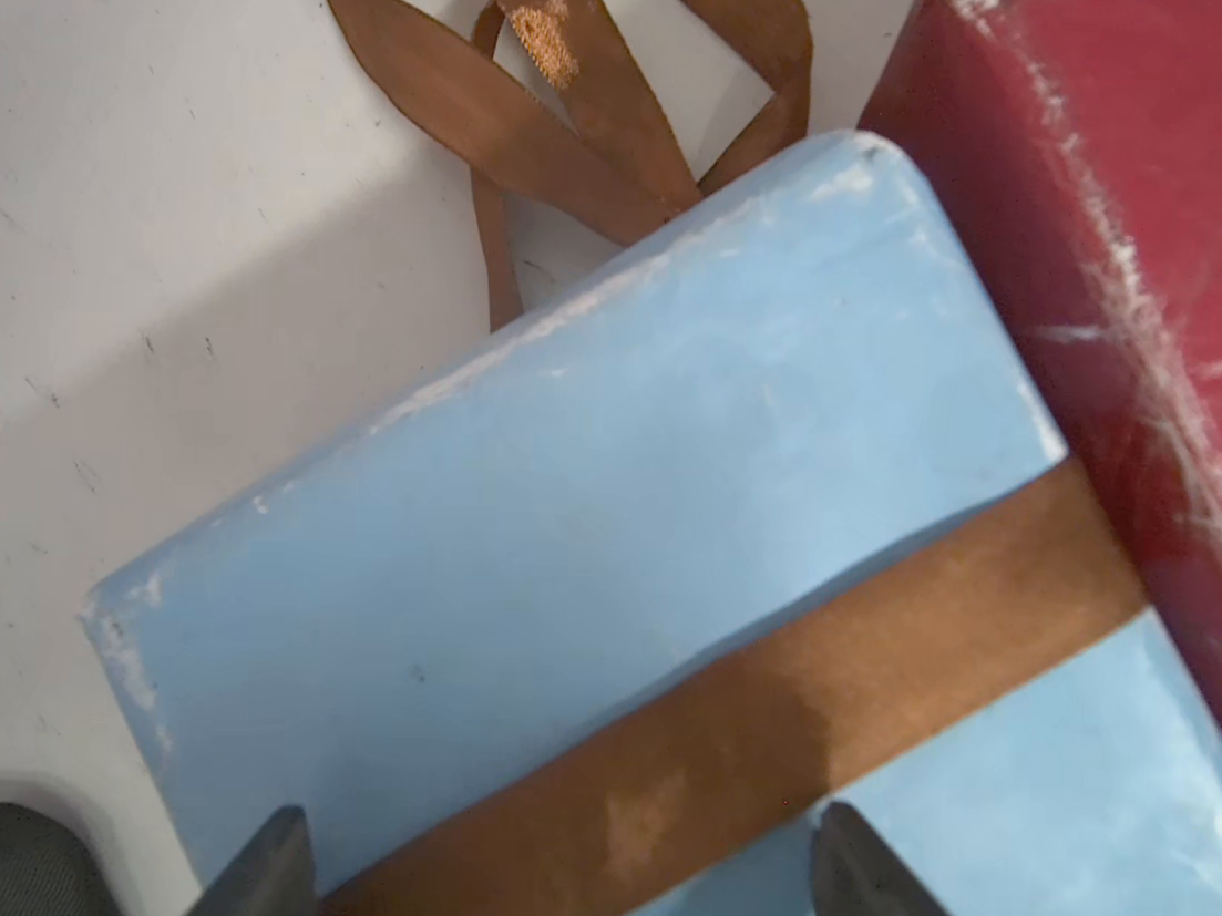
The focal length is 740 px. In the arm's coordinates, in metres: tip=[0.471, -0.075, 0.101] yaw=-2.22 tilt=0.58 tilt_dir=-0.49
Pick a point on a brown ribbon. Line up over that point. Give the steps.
Brown ribbon: at (724, 758)
Spot straight below the gripper: (504, 804)
Gap right in the image ~ 0.027 m
Gap up in the image ~ 0.007 m
Image right, in the arm's axes = (cos(yaw), sin(yaw)) = (cos(-2.22), sin(-2.22)) = (-0.605, -0.797)
Image up, in the arm's axes = (-sin(yaw), cos(yaw)) = (0.797, -0.605)
Move = gap right * image right + gap up * image up = 0.027 * (-0.605, -0.797) + 0.007 * (0.797, -0.605) = (-0.011, -0.026) m
Target = tip + move = (0.471, -0.075) + (-0.011, -0.026) = (0.460, -0.101) m
Distance to move = sqrt((-0.011)**2 + (-0.026)**2) = 0.028 m
Already lined up (within 0.02 m)? 0.028 >= 0.02, so no
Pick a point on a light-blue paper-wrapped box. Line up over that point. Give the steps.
Light-blue paper-wrapped box: at (701, 444)
Spot straight below the gripper: (504, 804)
Gap right in the image ~ 0.026 m
Gap up in the image ~ 0.044 m
Image right, in the arm's axes = (cos(yaw), sin(yaw)) = (cos(-2.22), sin(-2.22)) = (-0.605, -0.797)
Image up, in the arm's axes = (-sin(yaw), cos(yaw)) = (0.797, -0.605)
Move = gap right * image right + gap up * image up = 0.026 * (-0.605, -0.797) + 0.044 * (0.797, -0.605) = (0.019, -0.047) m
Target = tip + move = (0.471, -0.075) + (0.019, -0.047) = (0.490, -0.122) m
Distance to move = sqrt(0.019**2 + (-0.047)**2) = 0.051 m
Already lined up (within 0.02 m)? 0.051 >= 0.02, so no
